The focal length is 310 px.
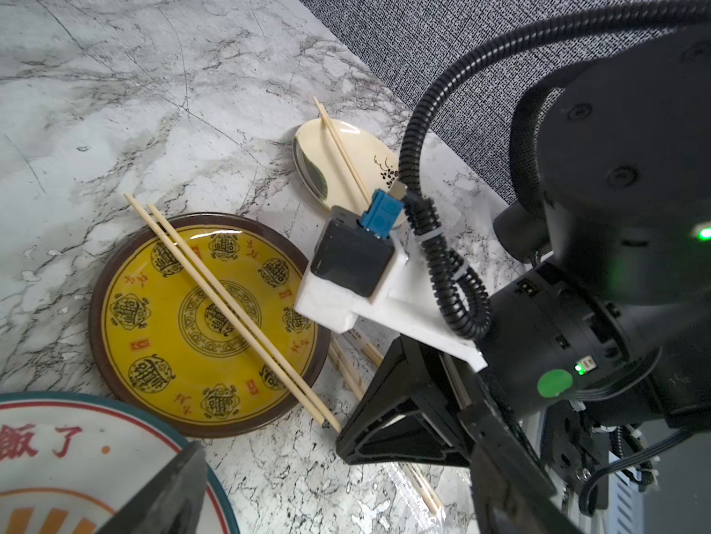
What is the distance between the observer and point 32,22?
24.9cm

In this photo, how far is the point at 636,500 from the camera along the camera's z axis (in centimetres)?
32.3

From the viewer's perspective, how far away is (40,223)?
18.1cm

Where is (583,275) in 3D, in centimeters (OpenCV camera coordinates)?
(8.8, 0.3, 12.9)

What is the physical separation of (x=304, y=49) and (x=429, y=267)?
0.44 meters

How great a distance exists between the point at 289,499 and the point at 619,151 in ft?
0.69

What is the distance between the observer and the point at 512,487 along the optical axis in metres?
0.07

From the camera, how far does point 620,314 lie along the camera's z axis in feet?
0.45

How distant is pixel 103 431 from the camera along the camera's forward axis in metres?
0.14

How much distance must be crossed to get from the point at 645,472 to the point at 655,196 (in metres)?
0.41

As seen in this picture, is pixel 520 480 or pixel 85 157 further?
pixel 85 157

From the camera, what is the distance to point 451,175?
476 mm

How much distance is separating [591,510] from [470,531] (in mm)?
286

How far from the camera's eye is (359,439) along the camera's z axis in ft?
0.58

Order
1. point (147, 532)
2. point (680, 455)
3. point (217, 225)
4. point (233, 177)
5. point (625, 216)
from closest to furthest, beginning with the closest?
point (147, 532), point (625, 216), point (217, 225), point (233, 177), point (680, 455)

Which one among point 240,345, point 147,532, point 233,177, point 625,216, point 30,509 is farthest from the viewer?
point 233,177

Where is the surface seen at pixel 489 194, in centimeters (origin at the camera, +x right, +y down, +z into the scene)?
(20.3, -10.2, 50.3)

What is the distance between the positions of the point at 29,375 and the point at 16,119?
173 millimetres

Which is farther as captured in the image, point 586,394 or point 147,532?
point 586,394

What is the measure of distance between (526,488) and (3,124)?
33.2 centimetres

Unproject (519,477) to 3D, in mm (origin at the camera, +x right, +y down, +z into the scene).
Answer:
(36, 44, 71)

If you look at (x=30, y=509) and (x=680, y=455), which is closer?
(x=30, y=509)

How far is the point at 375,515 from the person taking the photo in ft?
0.65
